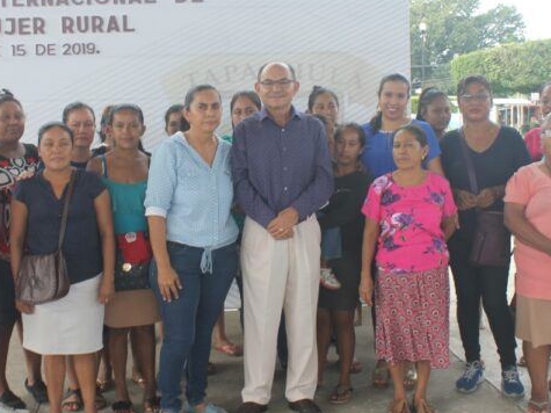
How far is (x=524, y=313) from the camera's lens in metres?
3.35

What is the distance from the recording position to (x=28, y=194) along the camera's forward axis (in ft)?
9.61

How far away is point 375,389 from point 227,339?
4.30ft

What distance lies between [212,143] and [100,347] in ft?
3.50

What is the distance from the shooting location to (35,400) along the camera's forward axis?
3.55m

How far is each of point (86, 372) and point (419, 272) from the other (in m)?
1.60

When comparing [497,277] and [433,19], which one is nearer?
[497,277]

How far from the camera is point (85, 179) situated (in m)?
3.00

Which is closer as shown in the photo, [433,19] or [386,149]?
[386,149]

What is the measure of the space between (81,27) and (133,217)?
2440 millimetres

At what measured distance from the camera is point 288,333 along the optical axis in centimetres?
331

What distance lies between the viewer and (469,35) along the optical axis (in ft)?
182

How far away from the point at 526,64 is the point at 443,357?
26.4 metres

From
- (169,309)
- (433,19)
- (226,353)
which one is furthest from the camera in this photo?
(433,19)

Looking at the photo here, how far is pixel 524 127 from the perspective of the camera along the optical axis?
29.6 meters

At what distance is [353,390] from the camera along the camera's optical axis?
12.0ft

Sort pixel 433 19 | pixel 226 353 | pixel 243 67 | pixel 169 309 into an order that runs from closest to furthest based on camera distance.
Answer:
pixel 169 309 < pixel 226 353 < pixel 243 67 < pixel 433 19

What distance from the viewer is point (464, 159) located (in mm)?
3516

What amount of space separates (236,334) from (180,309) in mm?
1792

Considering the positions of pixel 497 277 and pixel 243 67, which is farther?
pixel 243 67

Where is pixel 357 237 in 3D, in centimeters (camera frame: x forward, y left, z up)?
(350, -42, -15)

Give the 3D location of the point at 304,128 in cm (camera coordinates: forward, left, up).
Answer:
(316, -13, 36)

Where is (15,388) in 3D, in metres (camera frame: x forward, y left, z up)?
(3.80, 1.45, -1.01)
